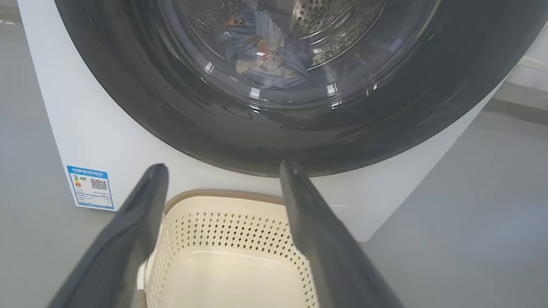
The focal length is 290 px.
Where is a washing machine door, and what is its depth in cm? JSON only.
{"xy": [103, 31], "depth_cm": 29.2}
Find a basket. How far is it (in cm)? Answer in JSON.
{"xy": [233, 225], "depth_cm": 49.1}
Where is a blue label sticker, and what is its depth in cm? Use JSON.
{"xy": [90, 186], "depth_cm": 48.2}
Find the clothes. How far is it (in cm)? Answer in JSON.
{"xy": [262, 51], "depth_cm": 39.8}
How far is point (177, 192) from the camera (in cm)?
47.5
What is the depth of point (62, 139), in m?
0.415
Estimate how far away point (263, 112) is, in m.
0.364
